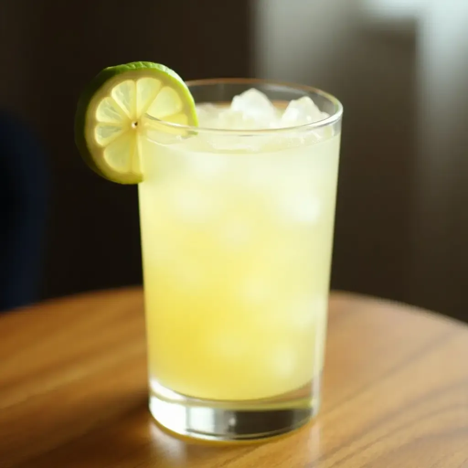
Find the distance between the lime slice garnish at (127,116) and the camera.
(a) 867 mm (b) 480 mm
b
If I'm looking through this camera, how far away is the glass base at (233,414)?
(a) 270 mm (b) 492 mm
b
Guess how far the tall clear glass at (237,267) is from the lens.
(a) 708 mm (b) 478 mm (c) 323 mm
b
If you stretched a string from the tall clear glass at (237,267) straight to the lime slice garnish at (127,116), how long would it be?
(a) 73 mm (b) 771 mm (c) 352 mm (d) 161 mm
a
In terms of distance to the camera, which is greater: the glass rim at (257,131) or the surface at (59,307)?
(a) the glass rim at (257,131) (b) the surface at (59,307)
b
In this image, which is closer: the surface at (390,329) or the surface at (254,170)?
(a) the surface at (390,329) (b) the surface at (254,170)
b
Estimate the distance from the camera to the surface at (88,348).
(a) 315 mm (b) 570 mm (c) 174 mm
b
